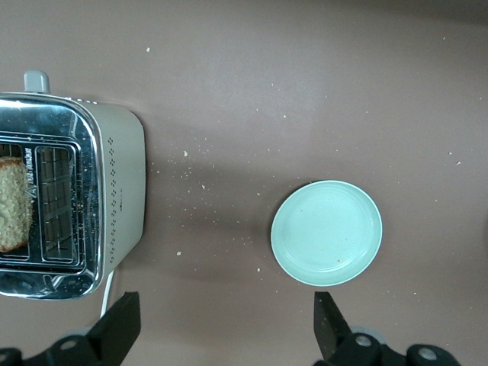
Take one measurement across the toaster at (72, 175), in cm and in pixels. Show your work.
True size: about 24.2 cm
Opposite edges: (72, 98), (72, 298)
Size in pixels = 298 - 98 = 200 px
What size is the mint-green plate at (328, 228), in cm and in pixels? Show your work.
True size: about 19.9 cm
Opposite edges: (271, 233), (381, 233)
Size in pixels = 381 - 271 = 110 px
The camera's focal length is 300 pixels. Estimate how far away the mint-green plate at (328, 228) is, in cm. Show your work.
Distance = focal length * true size / size in pixels = 300 * 19.9 / 110 = 54.3 cm
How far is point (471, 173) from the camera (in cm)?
52.9
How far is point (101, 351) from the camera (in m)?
0.112
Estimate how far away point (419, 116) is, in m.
0.507
